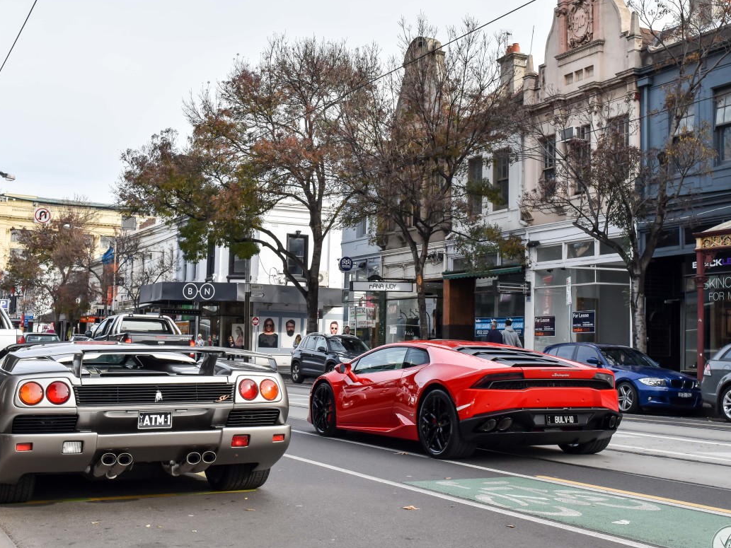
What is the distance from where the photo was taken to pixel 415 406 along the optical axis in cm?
1028

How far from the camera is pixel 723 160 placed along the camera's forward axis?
73.3 feet

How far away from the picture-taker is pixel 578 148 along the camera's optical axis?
21672 millimetres

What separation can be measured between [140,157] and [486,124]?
609 inches

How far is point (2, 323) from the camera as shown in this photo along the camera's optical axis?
15.1 metres

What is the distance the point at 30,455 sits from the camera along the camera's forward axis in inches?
247

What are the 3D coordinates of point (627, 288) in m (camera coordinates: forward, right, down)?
(25.41, 7.47, 0.42)

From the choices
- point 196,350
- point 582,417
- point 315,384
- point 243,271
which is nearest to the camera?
point 196,350

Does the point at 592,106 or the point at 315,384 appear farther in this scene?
the point at 592,106

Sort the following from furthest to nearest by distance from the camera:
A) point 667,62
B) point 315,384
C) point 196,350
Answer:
point 667,62
point 315,384
point 196,350

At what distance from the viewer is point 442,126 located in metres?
24.6

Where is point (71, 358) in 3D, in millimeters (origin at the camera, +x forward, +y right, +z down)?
(7012, -2317, 670)

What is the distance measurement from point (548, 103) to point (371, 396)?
60.3ft

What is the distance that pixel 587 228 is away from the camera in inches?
912

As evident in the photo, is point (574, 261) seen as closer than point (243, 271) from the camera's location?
Yes

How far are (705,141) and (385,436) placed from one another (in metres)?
14.1

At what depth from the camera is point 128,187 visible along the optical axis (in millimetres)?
34365

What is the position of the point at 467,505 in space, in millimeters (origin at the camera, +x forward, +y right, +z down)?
(7093, 811, 1848)

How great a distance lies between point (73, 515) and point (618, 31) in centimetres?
2336

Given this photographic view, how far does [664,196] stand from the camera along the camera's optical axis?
2060 cm

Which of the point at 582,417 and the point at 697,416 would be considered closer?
the point at 582,417

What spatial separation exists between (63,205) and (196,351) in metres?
63.3

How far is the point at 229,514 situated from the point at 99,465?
1031 millimetres
